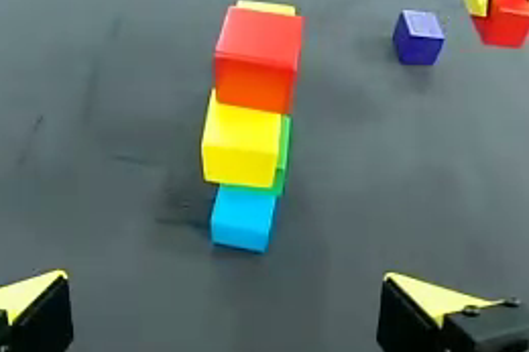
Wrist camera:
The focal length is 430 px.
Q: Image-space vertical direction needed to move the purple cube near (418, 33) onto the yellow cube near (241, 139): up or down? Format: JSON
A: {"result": "down"}
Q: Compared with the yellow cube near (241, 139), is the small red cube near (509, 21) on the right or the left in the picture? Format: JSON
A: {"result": "right"}
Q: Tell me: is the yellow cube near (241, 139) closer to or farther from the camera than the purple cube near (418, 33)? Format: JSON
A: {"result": "closer"}
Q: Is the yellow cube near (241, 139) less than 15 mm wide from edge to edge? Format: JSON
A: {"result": false}
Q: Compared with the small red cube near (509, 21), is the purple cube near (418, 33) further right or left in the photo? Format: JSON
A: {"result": "left"}
